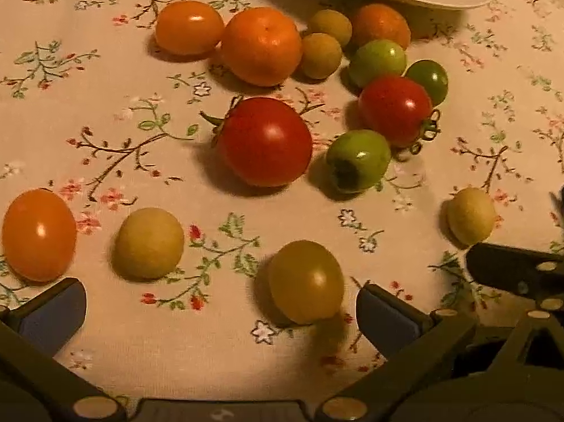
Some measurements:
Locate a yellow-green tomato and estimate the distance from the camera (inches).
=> column 306, row 281, 5 in
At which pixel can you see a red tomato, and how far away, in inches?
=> column 265, row 142, 6 in
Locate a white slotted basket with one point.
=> no white slotted basket in this image
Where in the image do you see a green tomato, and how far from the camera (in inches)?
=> column 357, row 161, 6 in
